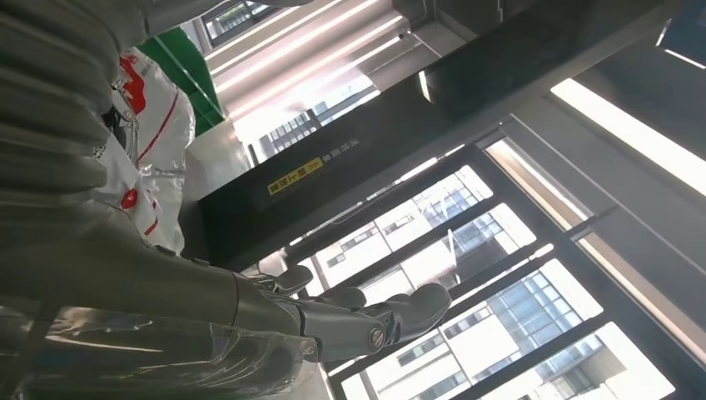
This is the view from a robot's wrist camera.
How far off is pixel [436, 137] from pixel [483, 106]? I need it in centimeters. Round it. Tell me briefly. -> Roughly 7cm in a straight line.
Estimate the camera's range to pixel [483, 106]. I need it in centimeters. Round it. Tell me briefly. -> Close to 47cm.
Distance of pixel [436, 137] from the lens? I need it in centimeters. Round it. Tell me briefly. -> Depth: 47cm.
